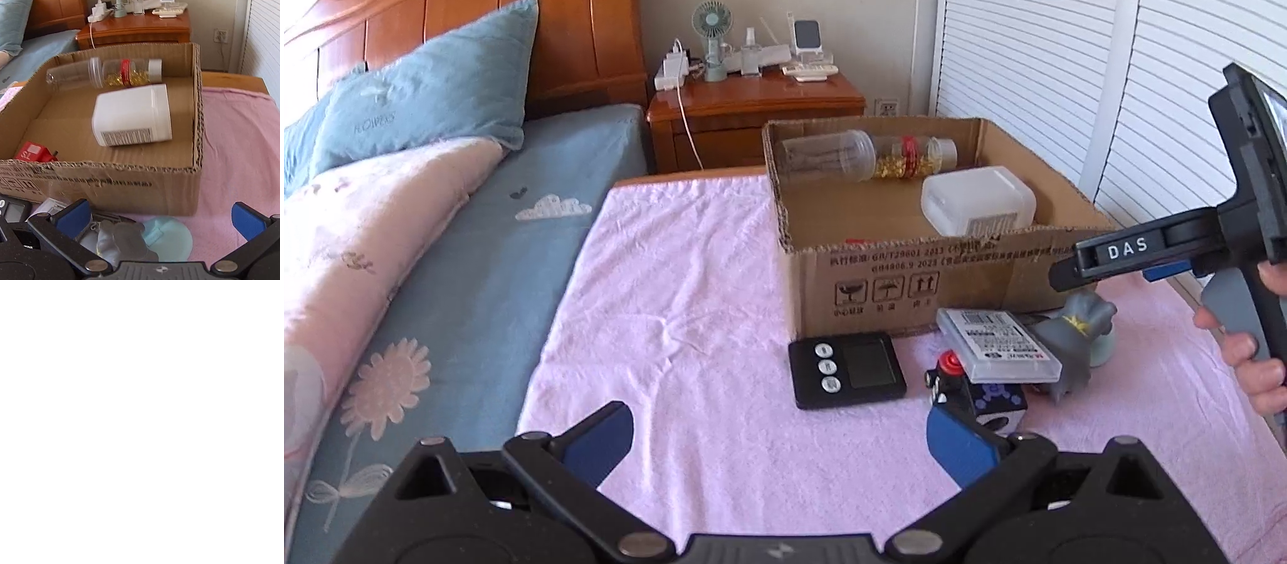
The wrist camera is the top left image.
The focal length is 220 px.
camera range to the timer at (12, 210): 20.8 cm
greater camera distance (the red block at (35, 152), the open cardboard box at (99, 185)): the red block
